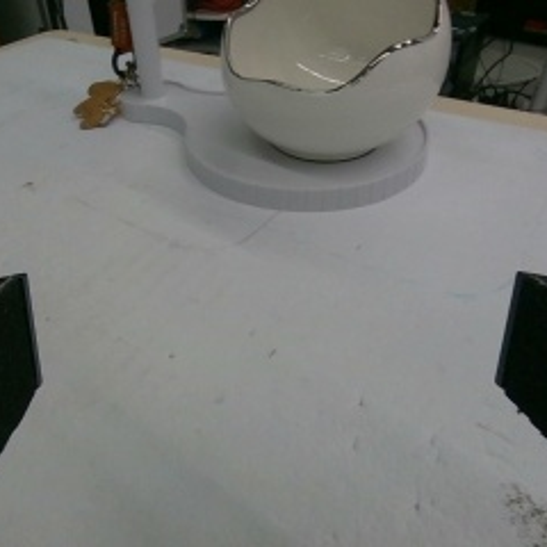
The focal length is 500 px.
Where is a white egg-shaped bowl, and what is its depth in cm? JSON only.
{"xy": [333, 62], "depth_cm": 34.5}
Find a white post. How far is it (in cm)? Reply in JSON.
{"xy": [137, 23], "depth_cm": 37.8}
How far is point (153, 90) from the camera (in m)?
0.410
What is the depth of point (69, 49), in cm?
58.3
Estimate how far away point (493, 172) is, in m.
0.317
